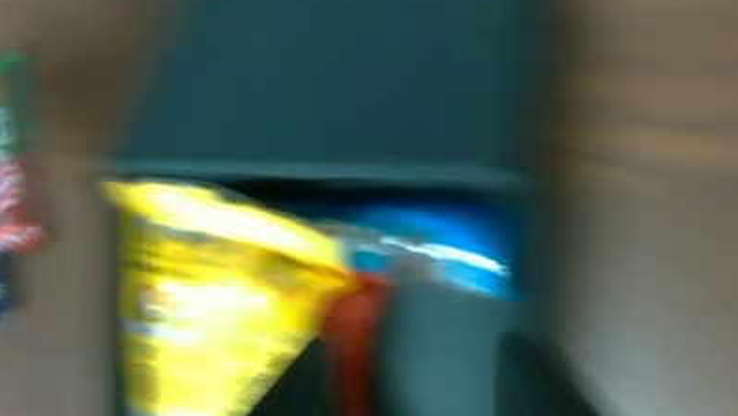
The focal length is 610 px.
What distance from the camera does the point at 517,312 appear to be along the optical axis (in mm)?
295

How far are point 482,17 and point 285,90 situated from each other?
90 mm

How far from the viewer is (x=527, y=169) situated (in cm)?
28.9

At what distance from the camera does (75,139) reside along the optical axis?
0.41 metres

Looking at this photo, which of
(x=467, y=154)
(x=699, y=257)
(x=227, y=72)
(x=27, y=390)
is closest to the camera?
(x=467, y=154)

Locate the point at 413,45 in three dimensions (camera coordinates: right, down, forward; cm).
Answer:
(1.9, -6.8, 24.9)

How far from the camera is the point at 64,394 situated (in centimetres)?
42.4

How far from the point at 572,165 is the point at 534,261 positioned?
4.9 cm

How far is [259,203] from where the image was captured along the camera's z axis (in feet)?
0.90

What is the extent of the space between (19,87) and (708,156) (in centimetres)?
43.1

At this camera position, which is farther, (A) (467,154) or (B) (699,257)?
(B) (699,257)

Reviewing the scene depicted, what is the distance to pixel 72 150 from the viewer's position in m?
0.41

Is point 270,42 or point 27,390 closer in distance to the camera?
point 270,42

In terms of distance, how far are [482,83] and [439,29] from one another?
3.6cm

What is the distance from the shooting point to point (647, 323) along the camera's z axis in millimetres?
271

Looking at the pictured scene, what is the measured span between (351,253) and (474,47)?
10.9cm

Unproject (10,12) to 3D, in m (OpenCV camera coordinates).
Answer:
(-0.250, -0.138, 0.430)

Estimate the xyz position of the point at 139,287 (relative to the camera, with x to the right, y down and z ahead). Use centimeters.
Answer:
(-10.9, 3.7, 30.2)

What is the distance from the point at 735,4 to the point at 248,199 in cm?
23.3

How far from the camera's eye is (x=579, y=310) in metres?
0.28

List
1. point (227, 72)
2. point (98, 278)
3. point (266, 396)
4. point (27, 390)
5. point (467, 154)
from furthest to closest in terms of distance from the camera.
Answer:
point (27, 390) → point (98, 278) → point (227, 72) → point (467, 154) → point (266, 396)

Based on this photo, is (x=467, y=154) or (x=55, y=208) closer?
(x=467, y=154)

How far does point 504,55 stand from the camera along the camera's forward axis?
23.1 centimetres
